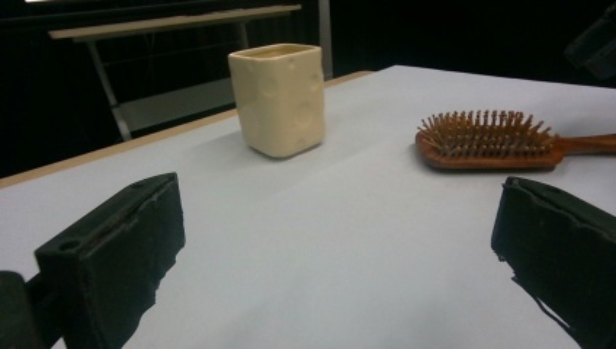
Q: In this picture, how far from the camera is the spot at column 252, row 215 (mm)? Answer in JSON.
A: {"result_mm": 272}
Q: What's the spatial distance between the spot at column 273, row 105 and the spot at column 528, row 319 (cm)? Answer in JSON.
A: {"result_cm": 26.3}
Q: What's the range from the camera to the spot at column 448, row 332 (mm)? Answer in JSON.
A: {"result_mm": 168}
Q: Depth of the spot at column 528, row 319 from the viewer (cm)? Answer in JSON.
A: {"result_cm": 17.1}
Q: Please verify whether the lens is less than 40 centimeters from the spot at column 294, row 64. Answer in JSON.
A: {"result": true}
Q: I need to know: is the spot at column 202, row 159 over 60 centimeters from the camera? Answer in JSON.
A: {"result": false}
